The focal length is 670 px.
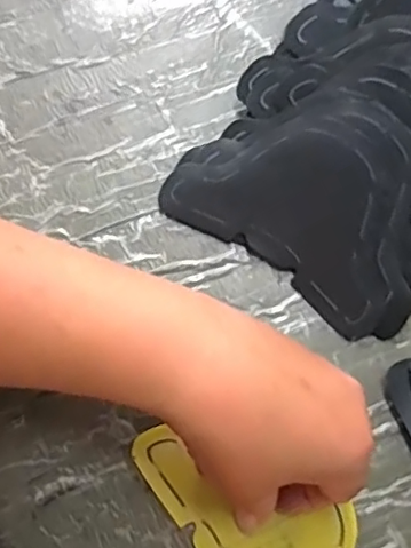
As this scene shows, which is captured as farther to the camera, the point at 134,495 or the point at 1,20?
the point at 1,20

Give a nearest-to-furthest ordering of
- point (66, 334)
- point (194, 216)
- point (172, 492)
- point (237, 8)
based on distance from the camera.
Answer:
point (66, 334)
point (172, 492)
point (194, 216)
point (237, 8)

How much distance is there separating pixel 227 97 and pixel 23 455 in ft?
0.761

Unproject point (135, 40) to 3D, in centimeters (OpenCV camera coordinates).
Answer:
(-4.3, -14.0, 40.3)

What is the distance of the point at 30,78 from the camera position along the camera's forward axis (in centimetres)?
39.2

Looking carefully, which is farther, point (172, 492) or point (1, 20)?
point (1, 20)

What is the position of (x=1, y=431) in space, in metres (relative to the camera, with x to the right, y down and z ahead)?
(-0.107, 0.083, 0.342)

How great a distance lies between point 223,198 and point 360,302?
92 mm

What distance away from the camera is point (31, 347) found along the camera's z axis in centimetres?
25.9

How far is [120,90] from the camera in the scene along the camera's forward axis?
1.288 feet

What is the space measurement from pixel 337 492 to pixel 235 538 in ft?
0.209

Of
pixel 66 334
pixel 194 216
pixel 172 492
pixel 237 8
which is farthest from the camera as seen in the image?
pixel 237 8

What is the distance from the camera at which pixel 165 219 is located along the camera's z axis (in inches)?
14.82

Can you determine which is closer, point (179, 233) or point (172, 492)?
point (172, 492)

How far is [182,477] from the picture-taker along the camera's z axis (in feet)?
1.117

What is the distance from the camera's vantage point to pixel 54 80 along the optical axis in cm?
39.3

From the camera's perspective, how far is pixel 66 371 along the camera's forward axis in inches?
10.42

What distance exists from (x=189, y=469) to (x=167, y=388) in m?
0.101

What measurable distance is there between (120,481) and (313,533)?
3.95 inches

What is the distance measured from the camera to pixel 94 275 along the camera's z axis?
0.883 ft

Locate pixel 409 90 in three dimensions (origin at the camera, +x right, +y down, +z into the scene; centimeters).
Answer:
(10.5, -9.5, 35.7)

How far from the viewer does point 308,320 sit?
1.208 ft

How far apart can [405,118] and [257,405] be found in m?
0.184
